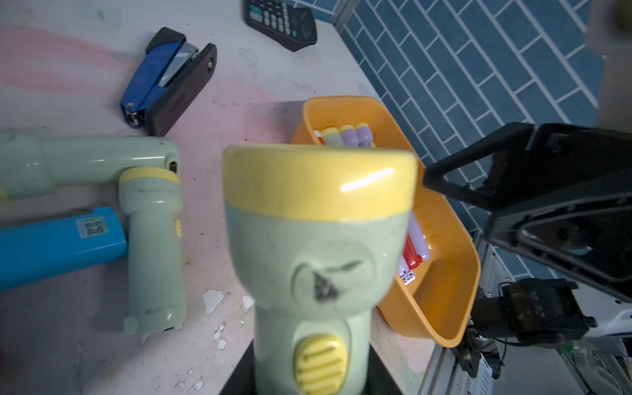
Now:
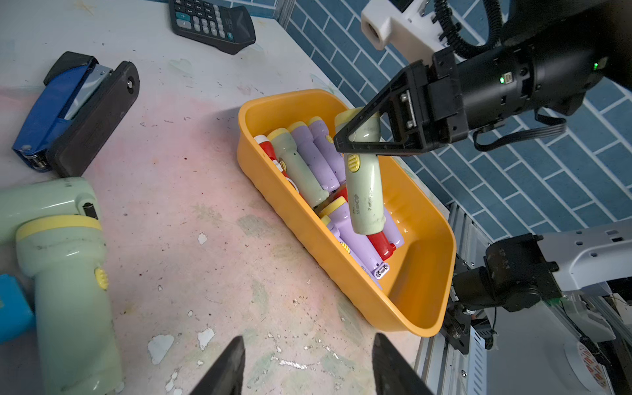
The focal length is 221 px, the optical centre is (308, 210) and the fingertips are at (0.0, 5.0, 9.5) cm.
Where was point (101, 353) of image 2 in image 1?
[174, 291]
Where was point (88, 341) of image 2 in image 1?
[166, 278]
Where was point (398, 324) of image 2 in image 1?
[420, 329]
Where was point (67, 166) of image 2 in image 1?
[157, 127]
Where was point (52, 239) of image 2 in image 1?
[151, 186]
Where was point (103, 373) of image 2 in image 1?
[176, 307]
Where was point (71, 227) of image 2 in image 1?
[164, 179]
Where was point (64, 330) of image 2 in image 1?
[150, 264]
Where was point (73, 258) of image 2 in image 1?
[161, 205]
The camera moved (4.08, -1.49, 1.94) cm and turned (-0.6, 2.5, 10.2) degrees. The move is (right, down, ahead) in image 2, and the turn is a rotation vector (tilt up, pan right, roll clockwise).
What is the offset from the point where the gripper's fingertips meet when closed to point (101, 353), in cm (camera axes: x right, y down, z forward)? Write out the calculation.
Match in image 1: (174, 291)
Lens distortion: small
Corrected for the turn = (174, 291) rotated by (0.6, -2.5, -10.2) degrees = (178, 314)
Disparity in x = 178 − 101 = 77 px
Pixels from centre = 178 − 308 = -130 px
Depth = (focal length × move right − pixels from centre × move ahead) / disparity = (221 × 4.08 − (-130) × 1.94) / 77 = (901.68 − (-252.2)) / 77 = 1153.88 / 77 = 15.0 cm
Right of the camera ≈ -14.1 cm
Down from the camera ≈ 9.1 cm
Offset = (right, down, depth) − fingertips = (-14.1, 9.1, 15.0) − (0.0, 5.0, 9.5) = (-14.1, 4.1, 5.5) cm
Would the fingertips close on that exact spot? no
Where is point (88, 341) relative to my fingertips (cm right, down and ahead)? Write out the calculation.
Match in image 1: (166, 278)
Lens distortion: small
Corrected for the turn = (166, 278) rotated by (0.6, -2.5, -10.2) degrees = (167, 303)
Disparity in x = 167 − 88 = 79 px
Pixels from centre = 167 − 308 = -141 px
Depth = (focal length × move right − pixels from centre × move ahead) / disparity = (221 × 4.08 − (-141) × 1.94) / 79 = (901.68 − (-273.54)) / 79 = 1175.22 / 79 = 14.9 cm
Right of the camera ≈ -14.9 cm
Down from the camera ≈ 8.3 cm
Offset = (right, down, depth) − fingertips = (-14.9, 8.3, 14.9) − (0.0, 5.0, 9.5) = (-14.9, 3.3, 5.4) cm
Would the fingertips close on that exact spot? no
